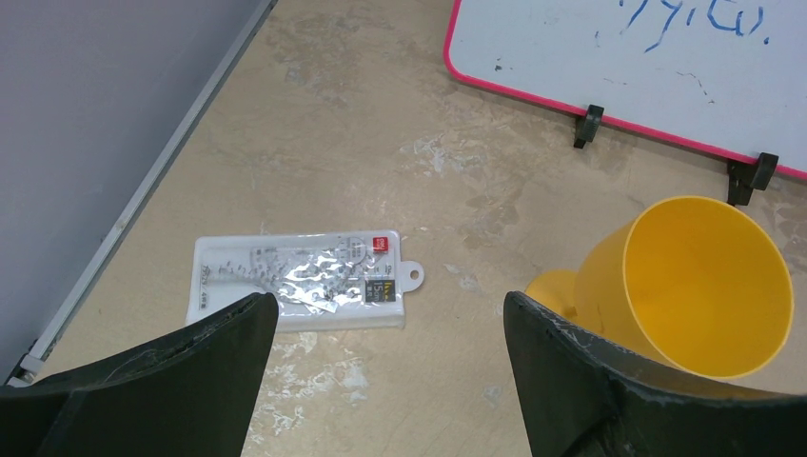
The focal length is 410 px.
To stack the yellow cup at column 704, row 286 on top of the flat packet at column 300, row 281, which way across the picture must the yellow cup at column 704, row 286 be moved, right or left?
Left.
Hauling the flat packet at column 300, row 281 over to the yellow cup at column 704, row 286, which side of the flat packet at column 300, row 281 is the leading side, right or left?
Right.
